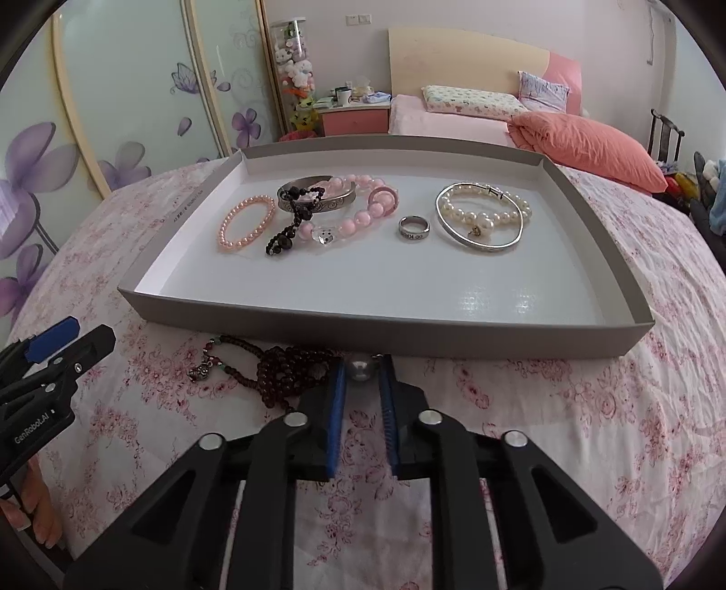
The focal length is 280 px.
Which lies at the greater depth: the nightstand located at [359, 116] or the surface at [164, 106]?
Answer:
Probably the nightstand located at [359, 116].
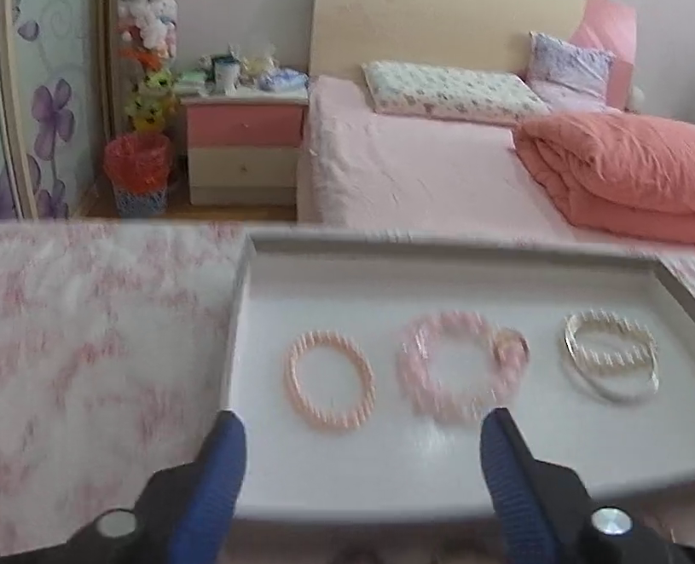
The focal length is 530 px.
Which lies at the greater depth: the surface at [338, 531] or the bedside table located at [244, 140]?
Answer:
Probably the bedside table located at [244, 140].
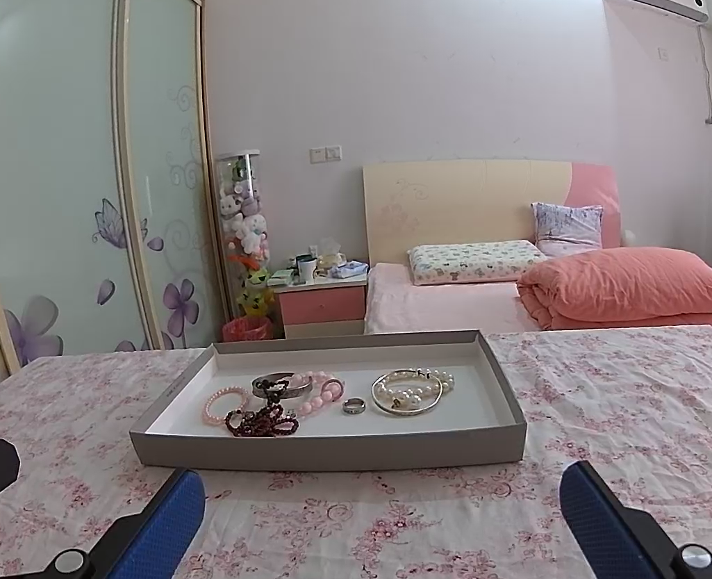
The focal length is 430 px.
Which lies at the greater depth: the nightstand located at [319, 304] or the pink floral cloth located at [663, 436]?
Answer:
Probably the nightstand.
